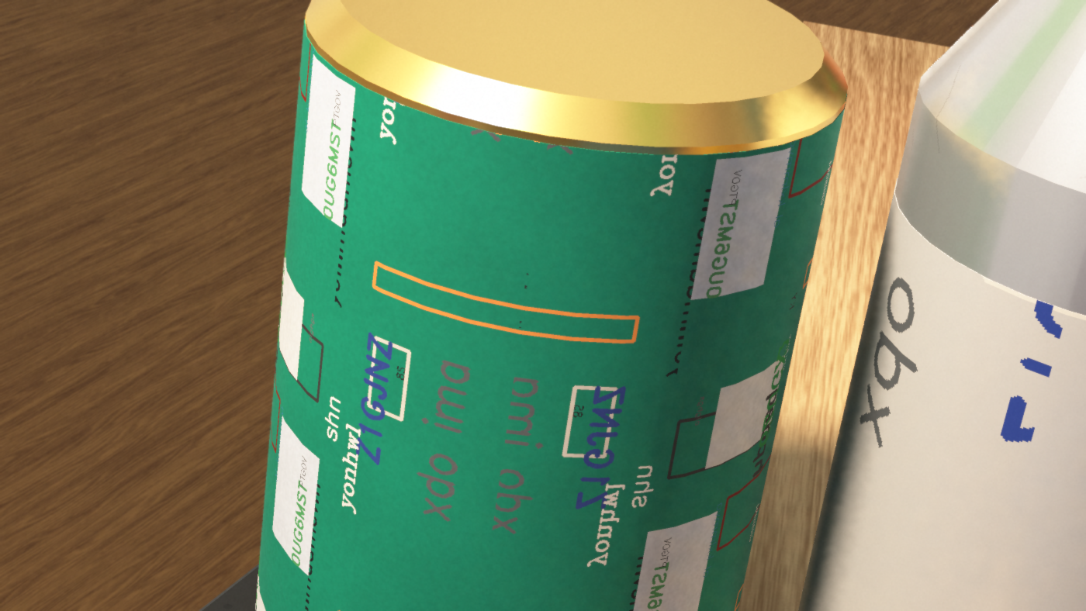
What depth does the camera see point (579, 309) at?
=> 0.243 m
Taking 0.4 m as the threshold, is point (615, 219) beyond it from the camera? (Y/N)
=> N
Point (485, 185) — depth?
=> 0.237 m
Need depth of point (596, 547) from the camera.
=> 0.259 m
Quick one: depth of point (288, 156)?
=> 2.596 m
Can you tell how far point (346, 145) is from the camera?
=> 0.248 m
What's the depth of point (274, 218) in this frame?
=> 2.412 m
